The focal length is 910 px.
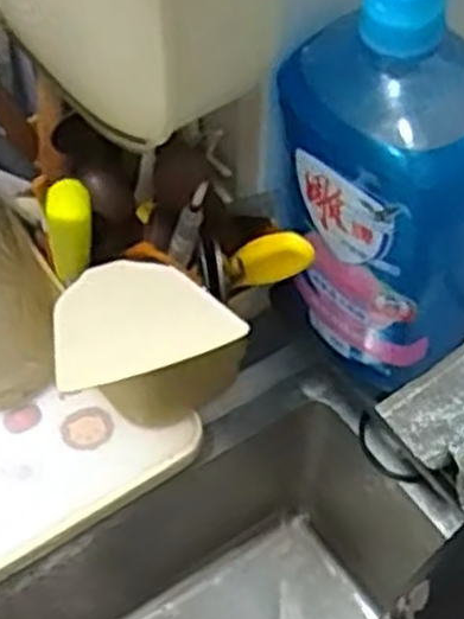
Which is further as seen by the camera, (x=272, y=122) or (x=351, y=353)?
(x=351, y=353)

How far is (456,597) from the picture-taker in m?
0.264

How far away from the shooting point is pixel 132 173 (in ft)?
1.897

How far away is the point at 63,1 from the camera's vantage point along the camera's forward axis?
39.1 centimetres

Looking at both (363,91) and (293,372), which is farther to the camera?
(293,372)

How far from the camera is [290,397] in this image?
0.680m

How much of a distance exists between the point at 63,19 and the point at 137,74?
0.125ft

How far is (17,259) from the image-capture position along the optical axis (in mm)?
557

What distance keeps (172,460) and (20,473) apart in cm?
10.3

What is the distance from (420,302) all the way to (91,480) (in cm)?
25.5

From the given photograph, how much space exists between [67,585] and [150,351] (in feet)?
1.240

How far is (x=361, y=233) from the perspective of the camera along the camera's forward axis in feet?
1.516

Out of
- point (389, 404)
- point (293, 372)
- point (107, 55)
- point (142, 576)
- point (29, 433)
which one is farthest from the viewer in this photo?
point (142, 576)

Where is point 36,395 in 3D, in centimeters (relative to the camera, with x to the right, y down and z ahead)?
(-13.7, 6.1, 64.0)

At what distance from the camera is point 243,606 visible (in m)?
0.781

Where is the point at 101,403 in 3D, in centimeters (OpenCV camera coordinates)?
(-9.2, 6.7, 64.4)

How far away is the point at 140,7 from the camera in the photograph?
366 millimetres

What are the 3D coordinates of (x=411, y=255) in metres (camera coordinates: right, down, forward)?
(0.090, -0.026, 0.458)

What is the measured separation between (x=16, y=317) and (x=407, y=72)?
0.288m

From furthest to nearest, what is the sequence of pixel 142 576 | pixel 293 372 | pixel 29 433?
pixel 142 576
pixel 293 372
pixel 29 433

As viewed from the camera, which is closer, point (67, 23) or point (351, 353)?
point (67, 23)

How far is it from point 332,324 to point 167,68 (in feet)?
0.701

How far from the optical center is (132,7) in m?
0.367
